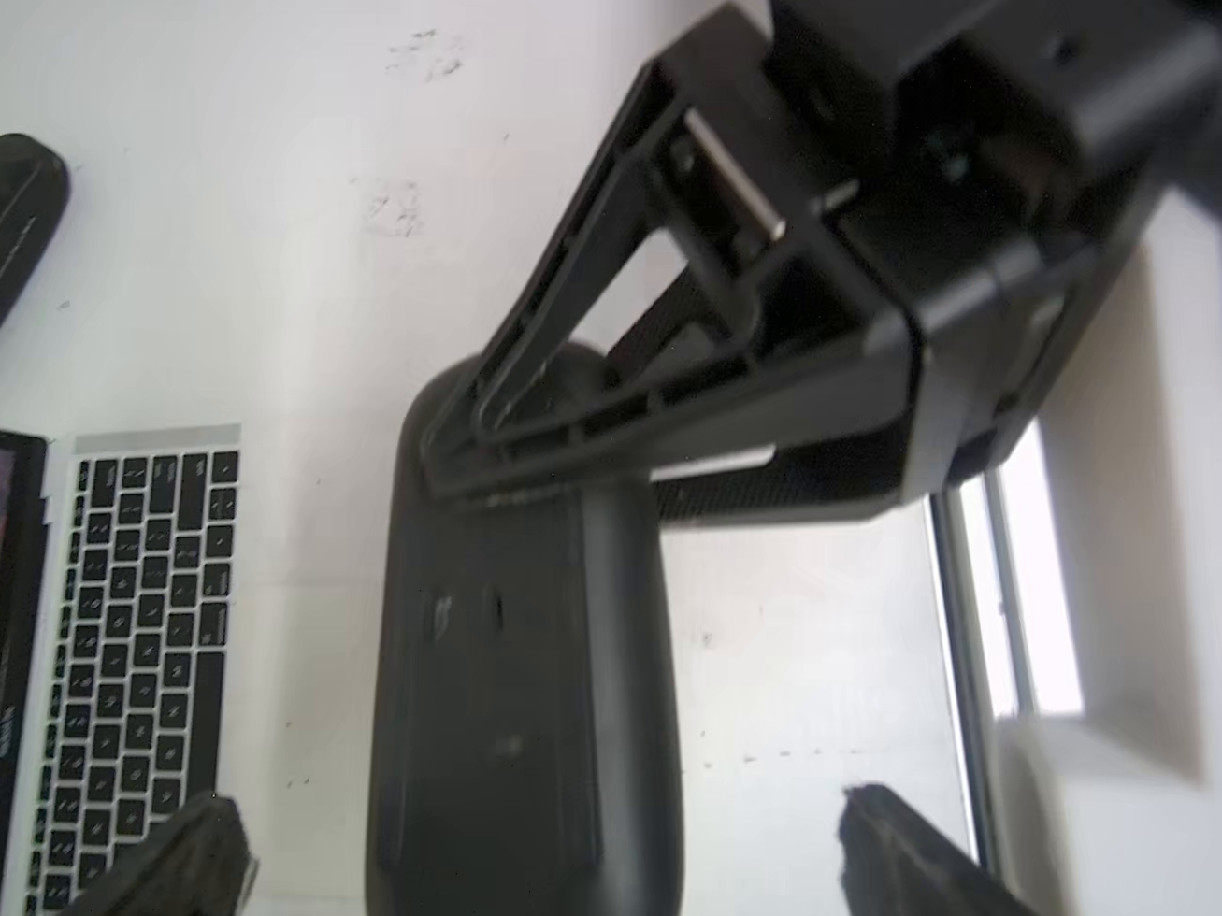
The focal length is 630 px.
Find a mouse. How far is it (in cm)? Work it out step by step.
Location: (521, 684)
Edge pixels: (376, 693), (674, 693)
Size in the image = 674 - 376 = 298 px
True size: about 5.4 cm
Distance = focal length * true size / size in the image = 630 * 5.4 / 298 = 11.4 cm
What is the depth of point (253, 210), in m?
0.387
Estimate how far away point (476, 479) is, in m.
0.116
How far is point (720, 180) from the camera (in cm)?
9.9
